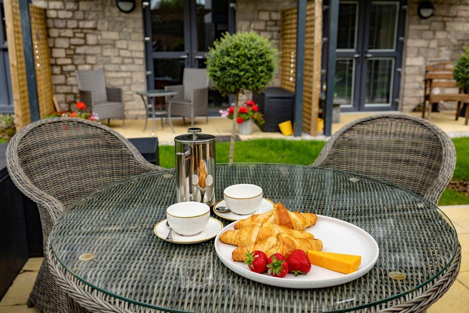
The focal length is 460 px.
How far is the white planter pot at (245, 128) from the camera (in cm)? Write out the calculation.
Endpoints: (237, 124), (253, 124)
True size ≈ 24.4 cm
Apparent size = 253 - 237 = 16 px
Distance = focal length · true size / apparent size = 460 · 24.4 / 16 = 701.5 cm
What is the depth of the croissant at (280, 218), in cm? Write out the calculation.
Endpoints: (237, 221), (315, 223)
True size ≈ 24.1 cm
Apparent size = √((315 - 237)² + (223 - 221)²) = 78 px
Distance = focal length · true size / apparent size = 460 · 24.1 / 78 = 142.1 cm
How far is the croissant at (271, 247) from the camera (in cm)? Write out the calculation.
Endpoints: (231, 255), (322, 243)
True size ≈ 24.8 cm
Apparent size = √((322 - 231)² + (255 - 243)²) = 92 px
Distance = focal length · true size / apparent size = 460 · 24.8 / 92 = 124.0 cm
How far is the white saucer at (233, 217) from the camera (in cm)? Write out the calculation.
Endpoints: (213, 210), (273, 208)
True size ≈ 21.1 cm
Apparent size = √((273 - 213)² + (210 - 208)²) = 60 px
Distance = focal length · true size / apparent size = 460 · 21.1 / 60 = 161.8 cm
